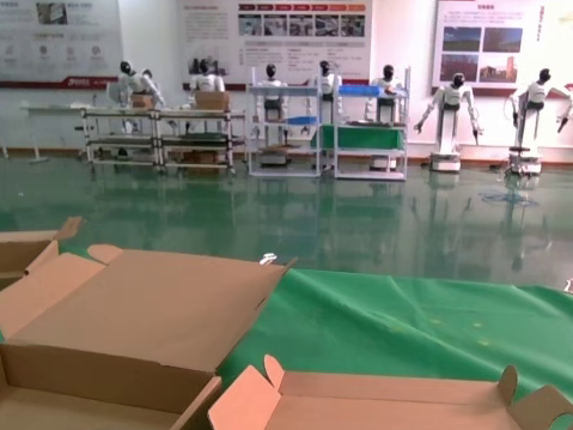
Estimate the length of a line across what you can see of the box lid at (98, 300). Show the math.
Physical size ≈ 28.4 cm
Edge pixels: (5, 289), (254, 319)
Apparent size = √((254 - 5)² + (319 - 289)²) = 251 px
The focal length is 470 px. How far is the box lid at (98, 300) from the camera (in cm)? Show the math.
Distance from the camera = focal length × physical size / apparent size = 470 × 28.4 / 251 = 53.2 cm
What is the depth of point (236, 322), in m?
0.508
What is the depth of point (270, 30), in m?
5.942
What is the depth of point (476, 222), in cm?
418.2
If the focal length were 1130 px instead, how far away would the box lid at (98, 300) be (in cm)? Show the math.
Distance from the camera = focal length × physical size / apparent size = 1130 × 28.4 / 251 = 127.9 cm
